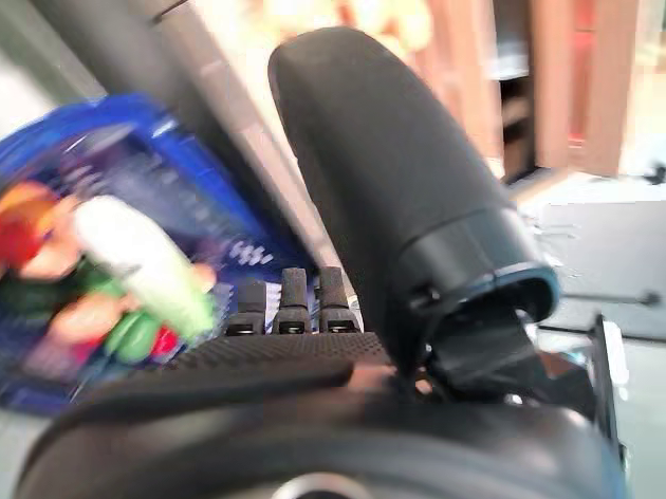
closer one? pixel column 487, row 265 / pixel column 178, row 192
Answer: pixel column 487, row 265
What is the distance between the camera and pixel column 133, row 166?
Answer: 428mm
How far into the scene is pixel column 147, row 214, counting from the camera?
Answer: 520mm
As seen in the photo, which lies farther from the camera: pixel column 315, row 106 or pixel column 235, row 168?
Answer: pixel column 235, row 168
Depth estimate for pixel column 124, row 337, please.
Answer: 504mm
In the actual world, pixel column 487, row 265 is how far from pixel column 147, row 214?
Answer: 575mm
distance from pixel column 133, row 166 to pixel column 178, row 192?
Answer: 64mm
